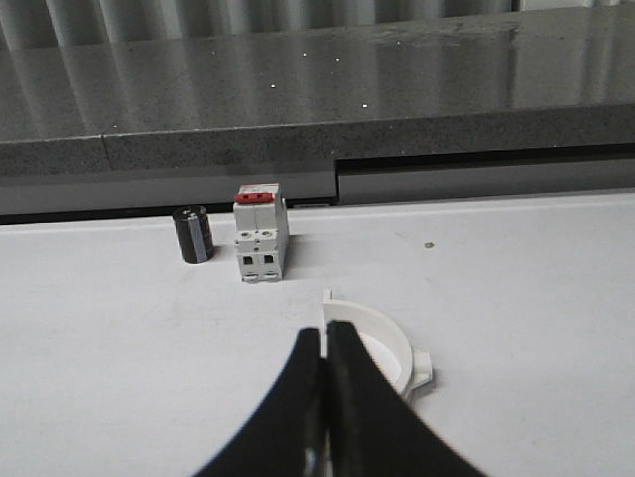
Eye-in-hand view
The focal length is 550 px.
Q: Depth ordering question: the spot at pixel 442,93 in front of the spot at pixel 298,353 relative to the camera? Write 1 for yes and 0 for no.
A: 0
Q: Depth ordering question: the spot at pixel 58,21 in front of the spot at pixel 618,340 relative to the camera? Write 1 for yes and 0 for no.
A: 0
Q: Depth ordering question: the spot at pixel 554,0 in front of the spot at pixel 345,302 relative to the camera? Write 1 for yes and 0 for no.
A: 0
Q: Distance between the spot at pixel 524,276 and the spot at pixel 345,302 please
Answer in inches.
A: About 6.0 inches
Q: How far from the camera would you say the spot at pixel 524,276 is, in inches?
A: About 17.6 inches
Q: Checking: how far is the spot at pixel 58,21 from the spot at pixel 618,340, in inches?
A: About 43.6 inches
